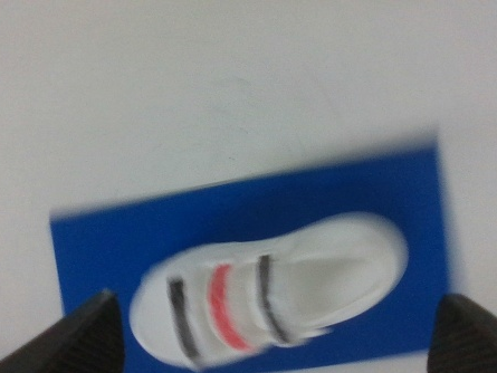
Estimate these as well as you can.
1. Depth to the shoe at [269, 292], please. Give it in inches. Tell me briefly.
8.6 inches.
